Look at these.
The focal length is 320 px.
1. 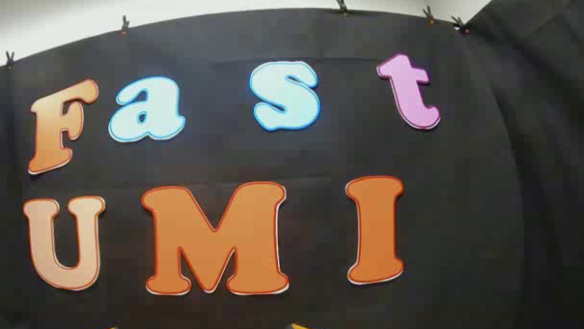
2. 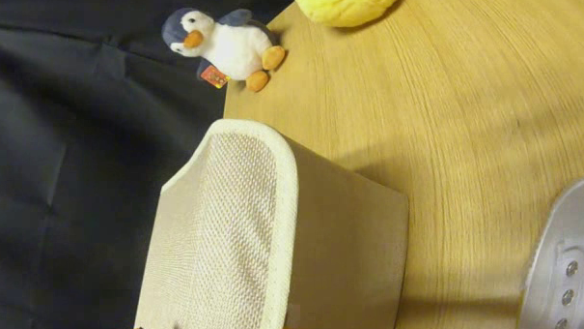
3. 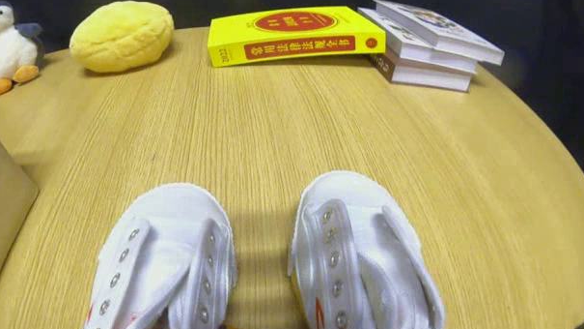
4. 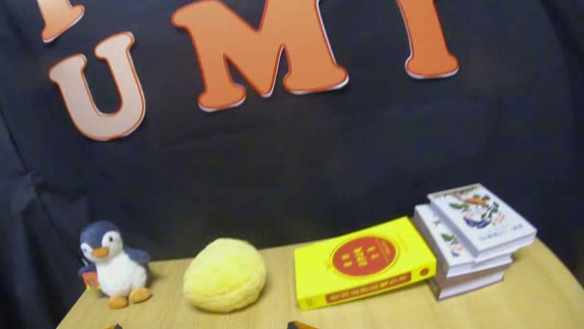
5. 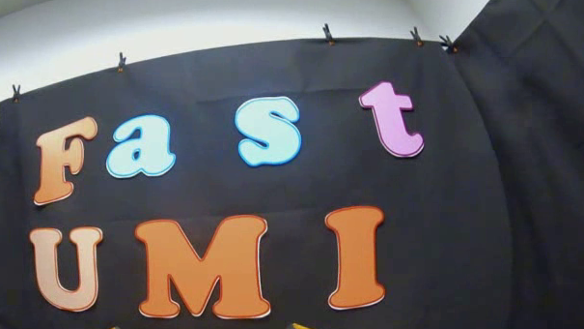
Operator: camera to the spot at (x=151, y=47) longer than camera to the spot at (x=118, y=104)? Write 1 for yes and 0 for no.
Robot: 1
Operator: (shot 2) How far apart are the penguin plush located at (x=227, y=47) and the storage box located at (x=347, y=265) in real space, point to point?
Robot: Approximately 46.5 centimetres.
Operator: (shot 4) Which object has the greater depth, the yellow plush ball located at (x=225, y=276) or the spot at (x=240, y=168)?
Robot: The spot at (x=240, y=168).
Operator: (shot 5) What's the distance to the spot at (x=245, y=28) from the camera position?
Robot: Approximately 136.7 centimetres.
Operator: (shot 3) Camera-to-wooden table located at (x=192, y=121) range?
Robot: Approximately 33.6 centimetres.
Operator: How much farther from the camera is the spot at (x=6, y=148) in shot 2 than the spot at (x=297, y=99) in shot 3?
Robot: 25.9 centimetres.
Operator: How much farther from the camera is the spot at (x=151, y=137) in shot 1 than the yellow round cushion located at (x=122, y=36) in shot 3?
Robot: 43.8 centimetres.
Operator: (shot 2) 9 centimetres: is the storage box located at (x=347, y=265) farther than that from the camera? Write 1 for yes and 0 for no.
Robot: 1
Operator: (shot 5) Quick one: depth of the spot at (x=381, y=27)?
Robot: Approximately 145.2 centimetres.
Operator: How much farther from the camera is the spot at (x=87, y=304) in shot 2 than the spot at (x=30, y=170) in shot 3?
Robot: 41.2 centimetres.
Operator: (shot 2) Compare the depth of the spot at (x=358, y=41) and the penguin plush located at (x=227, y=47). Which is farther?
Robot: The penguin plush located at (x=227, y=47).
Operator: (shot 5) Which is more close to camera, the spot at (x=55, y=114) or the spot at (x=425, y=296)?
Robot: The spot at (x=425, y=296).
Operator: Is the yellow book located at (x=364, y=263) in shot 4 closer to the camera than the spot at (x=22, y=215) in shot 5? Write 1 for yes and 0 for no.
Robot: 1
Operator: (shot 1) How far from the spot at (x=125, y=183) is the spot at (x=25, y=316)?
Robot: Approximately 62.2 centimetres.
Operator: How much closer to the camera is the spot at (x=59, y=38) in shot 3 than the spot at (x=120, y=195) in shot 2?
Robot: 21.5 centimetres.
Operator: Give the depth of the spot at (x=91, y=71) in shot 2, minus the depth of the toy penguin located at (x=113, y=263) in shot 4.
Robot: 23.6 centimetres.
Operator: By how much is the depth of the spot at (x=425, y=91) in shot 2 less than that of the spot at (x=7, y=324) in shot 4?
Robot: 28.5 centimetres.
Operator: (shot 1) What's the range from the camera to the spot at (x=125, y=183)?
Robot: Approximately 76.3 centimetres.
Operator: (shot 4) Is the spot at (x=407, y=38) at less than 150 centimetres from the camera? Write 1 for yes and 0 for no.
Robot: 1
